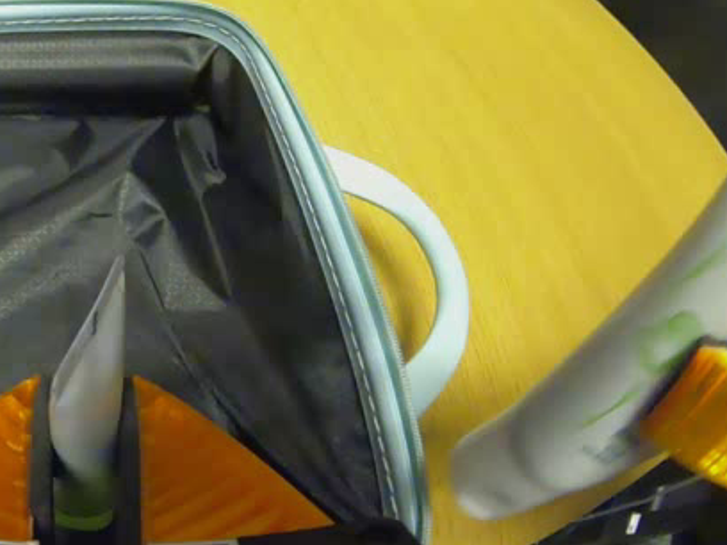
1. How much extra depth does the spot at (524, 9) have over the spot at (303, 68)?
0.224 m
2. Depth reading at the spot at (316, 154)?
0.234 m
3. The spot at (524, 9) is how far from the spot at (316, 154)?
0.503 m
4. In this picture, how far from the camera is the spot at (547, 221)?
0.398 m
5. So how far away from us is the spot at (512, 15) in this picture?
0.568 m
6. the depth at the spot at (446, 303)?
0.256 m
